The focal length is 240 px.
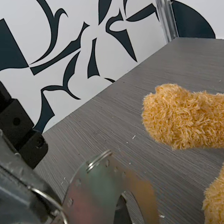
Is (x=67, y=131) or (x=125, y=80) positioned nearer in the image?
(x=67, y=131)

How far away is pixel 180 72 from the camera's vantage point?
0.64m

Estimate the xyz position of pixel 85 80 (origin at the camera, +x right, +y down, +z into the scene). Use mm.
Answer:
(-90, -95, 763)

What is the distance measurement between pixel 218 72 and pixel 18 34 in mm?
502

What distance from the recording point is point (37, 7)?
24.87 inches

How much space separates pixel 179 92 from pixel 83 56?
500 mm

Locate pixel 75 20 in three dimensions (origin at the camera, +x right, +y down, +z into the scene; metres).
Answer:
(-0.113, -0.252, 0.697)

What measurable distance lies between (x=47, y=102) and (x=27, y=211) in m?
0.64

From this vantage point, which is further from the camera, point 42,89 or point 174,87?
point 42,89

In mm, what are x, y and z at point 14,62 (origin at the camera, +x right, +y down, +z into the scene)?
(-273, -128, 637)

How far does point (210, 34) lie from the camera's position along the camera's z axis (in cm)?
76.2

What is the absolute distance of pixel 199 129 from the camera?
0.29 metres

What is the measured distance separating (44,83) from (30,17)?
17.8 cm

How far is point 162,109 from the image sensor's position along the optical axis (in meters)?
0.28

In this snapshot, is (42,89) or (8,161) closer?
(8,161)

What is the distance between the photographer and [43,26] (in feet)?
2.14

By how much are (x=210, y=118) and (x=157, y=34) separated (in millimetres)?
623

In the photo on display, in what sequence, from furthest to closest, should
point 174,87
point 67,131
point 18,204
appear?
1. point 67,131
2. point 174,87
3. point 18,204

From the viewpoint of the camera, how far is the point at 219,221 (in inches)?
9.54

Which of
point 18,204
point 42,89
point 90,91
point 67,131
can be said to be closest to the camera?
point 18,204

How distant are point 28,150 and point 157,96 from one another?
0.550 feet

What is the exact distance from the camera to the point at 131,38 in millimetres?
810

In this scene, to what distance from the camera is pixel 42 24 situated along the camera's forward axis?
2.130 ft
